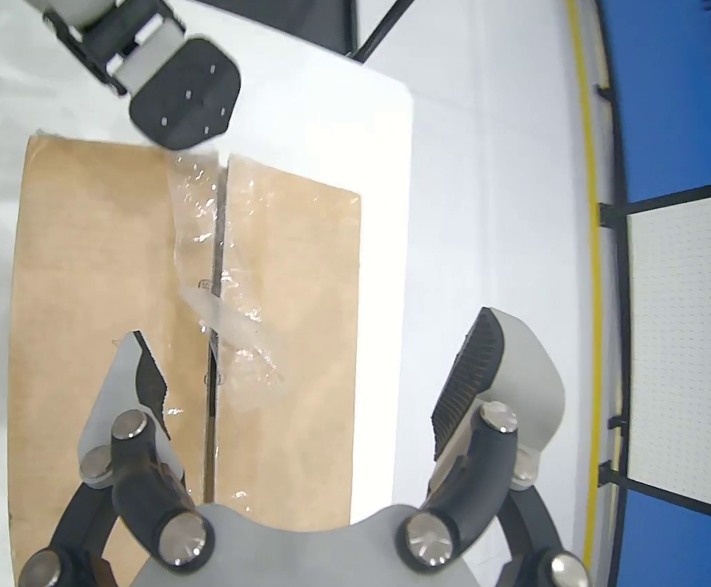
[INFO] the box seen at column 92, row 267 depth from viewpoint: 0.2 m
[INFO] depth at pixel column 267, row 117: 0.4 m
[INFO] lens-to-pixel column 674, row 343 distance: 1.7 m
[INFO] range to pixel column 416, row 475: 1.2 m
